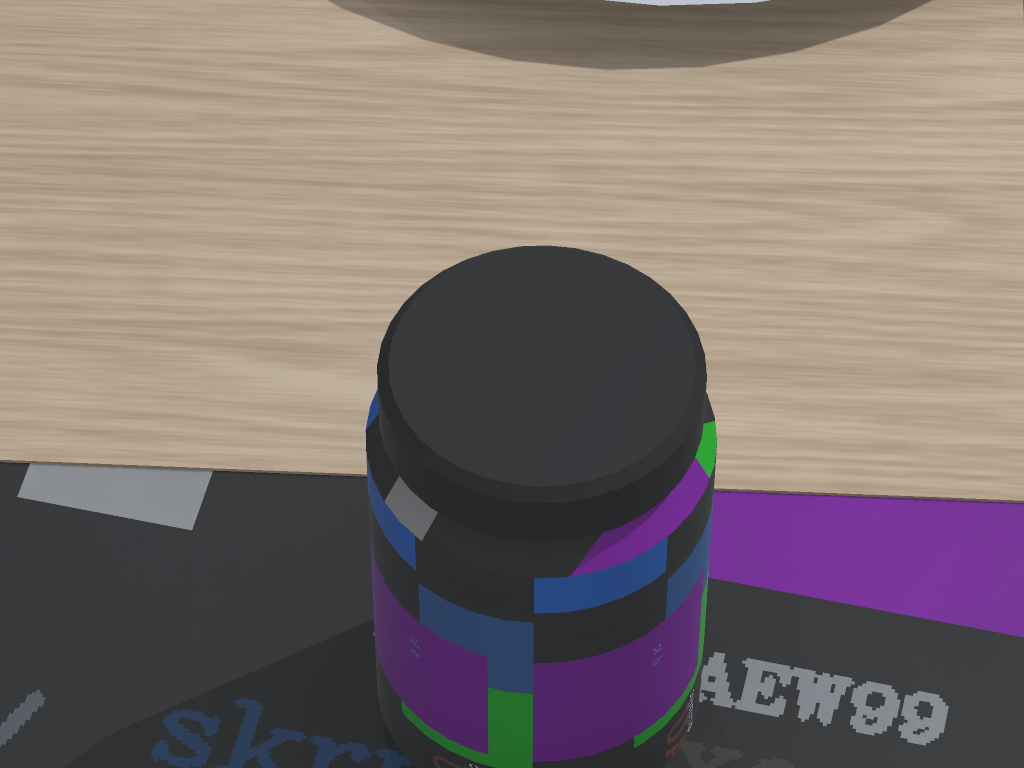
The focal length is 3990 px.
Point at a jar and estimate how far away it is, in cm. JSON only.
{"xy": [540, 515], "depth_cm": 66.7}
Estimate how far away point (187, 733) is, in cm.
75.4
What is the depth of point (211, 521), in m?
0.785
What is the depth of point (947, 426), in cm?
79.8
